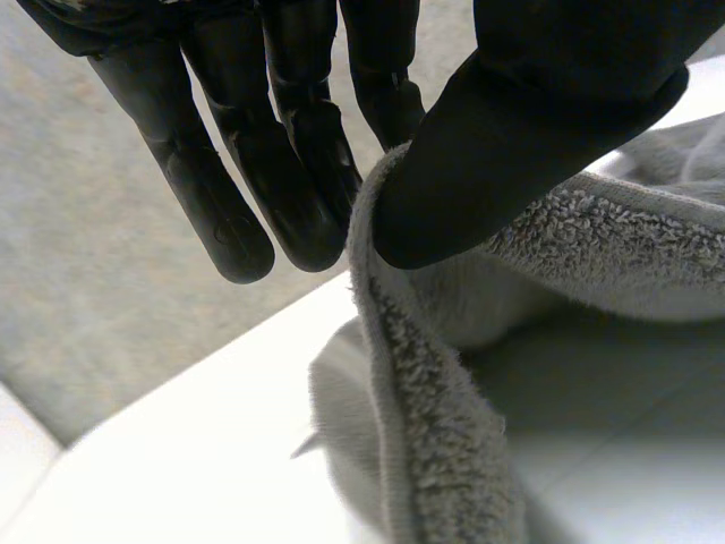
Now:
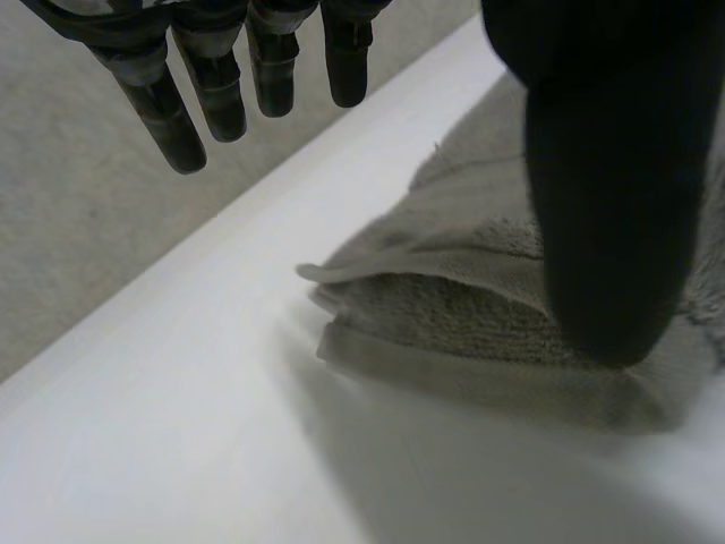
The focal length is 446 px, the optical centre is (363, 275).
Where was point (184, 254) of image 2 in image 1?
[304, 310]
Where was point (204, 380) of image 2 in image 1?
[317, 438]
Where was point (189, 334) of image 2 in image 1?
[305, 390]
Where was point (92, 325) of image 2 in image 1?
[218, 362]
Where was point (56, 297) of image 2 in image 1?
[193, 332]
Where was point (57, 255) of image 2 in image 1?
[201, 296]
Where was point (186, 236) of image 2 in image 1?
[307, 293]
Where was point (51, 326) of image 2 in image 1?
[185, 356]
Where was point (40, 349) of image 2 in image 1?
[173, 374]
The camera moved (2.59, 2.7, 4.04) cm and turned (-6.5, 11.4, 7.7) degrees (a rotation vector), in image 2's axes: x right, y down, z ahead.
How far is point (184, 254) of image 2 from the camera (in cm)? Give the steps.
In image 1: (304, 310)
Lens distortion: small
Corrected for the turn = (304, 310) rotated by (6.5, -11.4, -7.7) degrees = (213, 274)
Disparity in x = 213 - 184 = 29 px
Pixels from centre = 213 - 363 = -150 px
Depth = (focal length × move right - pixels from centre × move ahead) / disparity = (446 × 2.59 - (-150) × 4.04) / 29 = (1155.14 - (-606)) / 29 = 1761.14 / 29 = 60.7 cm
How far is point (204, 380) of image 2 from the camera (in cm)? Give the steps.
In image 1: (317, 438)
Lens distortion: small
Corrected for the turn = (317, 438) rotated by (6.5, -11.4, -7.7) degrees = (247, 398)
Disparity in x = 247 - 204 = 43 px
Pixels from centre = 247 - 363 = -116 px
Depth = (focal length × move right - pixels from centre × move ahead) / disparity = (446 × 2.59 - (-116) × 4.04) / 43 = (1155.14 - (-468.64)) / 43 = 1623.78 / 43 = 37.8 cm
